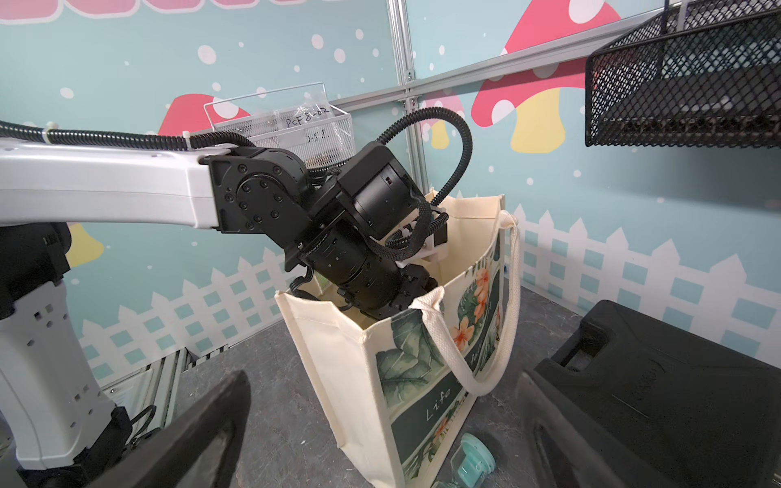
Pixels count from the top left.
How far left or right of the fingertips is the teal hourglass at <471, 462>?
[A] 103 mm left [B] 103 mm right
B

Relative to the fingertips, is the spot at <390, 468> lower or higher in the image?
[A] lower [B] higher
A

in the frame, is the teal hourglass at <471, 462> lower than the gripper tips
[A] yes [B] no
A

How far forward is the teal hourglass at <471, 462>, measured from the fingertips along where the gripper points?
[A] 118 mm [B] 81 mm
A

